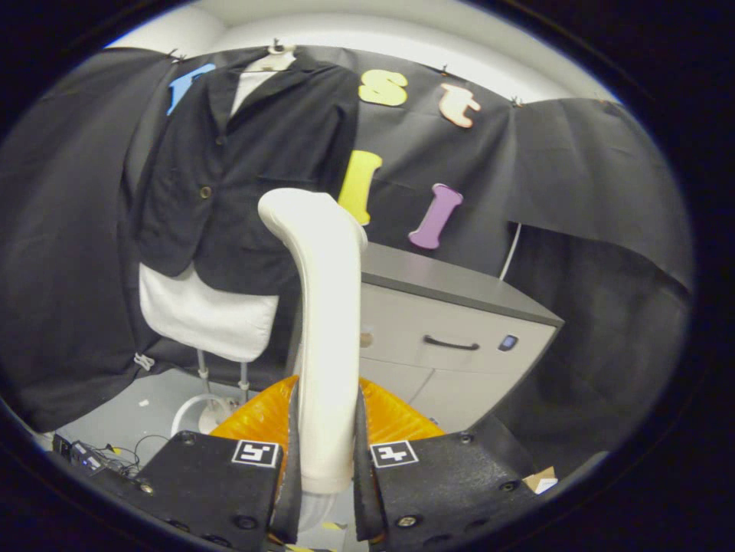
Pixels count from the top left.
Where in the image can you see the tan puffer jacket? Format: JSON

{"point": null}

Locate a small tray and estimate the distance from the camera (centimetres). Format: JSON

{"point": null, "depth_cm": null}

Is the spot at <509, 421> farther from the camera than the dark jacket @ <240, 176>? Format: JSON

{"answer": true}

Give a pixel on the grey cabinet, and its distance along the optical axis in centimetres. Format: JSON

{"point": [447, 323], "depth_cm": 39.2}

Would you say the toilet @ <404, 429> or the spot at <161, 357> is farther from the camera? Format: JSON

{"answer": null}

